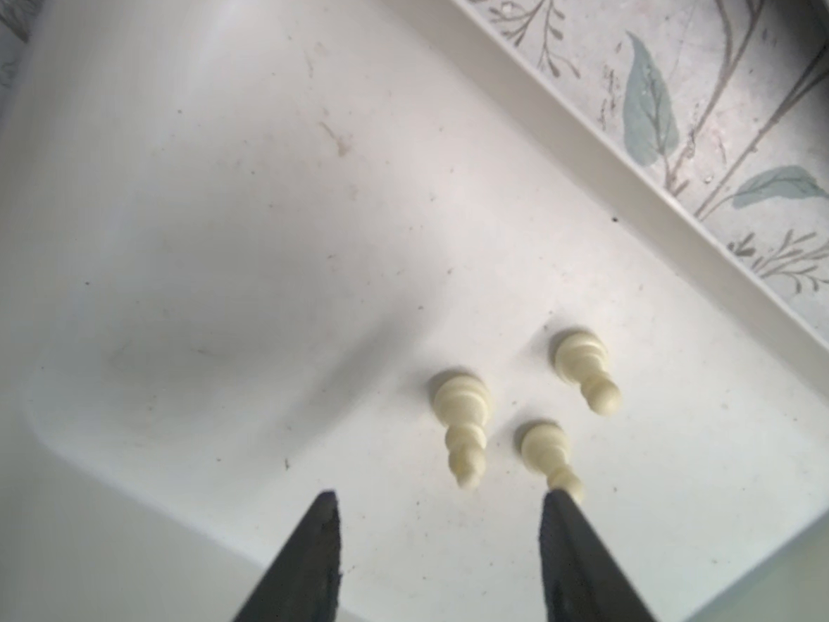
Relative move from jaws to the white tray seen at column 300, row 204? Reply in plain English.
3.6 cm left, 4.0 cm up and 5.9 cm forward in the gripper frame.

How far ahead, along the approach direction, is the cream-white pawn seen at column 464, row 395 from the gripper fingers? Tell me briefly.
4.7 cm along the approach axis.

Please check if the fingers are aligned to the cream-white pawn seen at column 464, row 395 within 3 cm. True or false?
true

